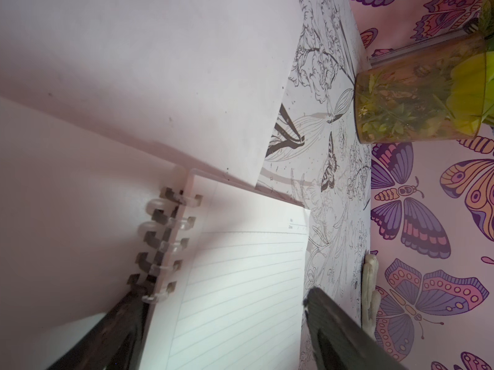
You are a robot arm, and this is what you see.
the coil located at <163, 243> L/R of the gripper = left
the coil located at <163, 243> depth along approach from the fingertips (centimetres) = 1.0
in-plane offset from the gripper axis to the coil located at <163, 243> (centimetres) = 3.0 left, then 2.2 up
